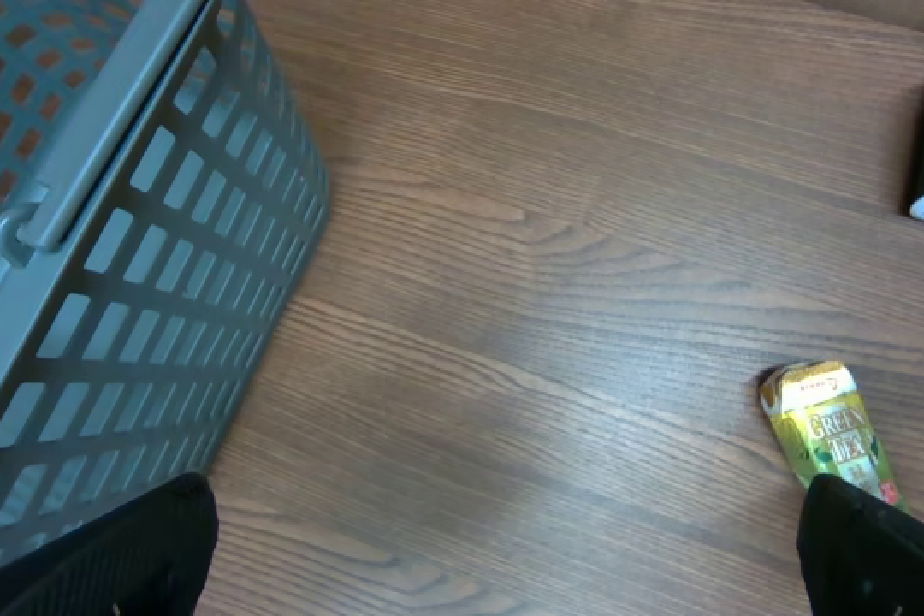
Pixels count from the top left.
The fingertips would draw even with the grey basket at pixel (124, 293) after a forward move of 5.6 inches.
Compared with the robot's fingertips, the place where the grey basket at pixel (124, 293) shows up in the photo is higher.
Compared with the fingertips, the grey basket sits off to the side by 6.2 inches left.
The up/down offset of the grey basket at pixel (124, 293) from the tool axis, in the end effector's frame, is 1.0 inches down.
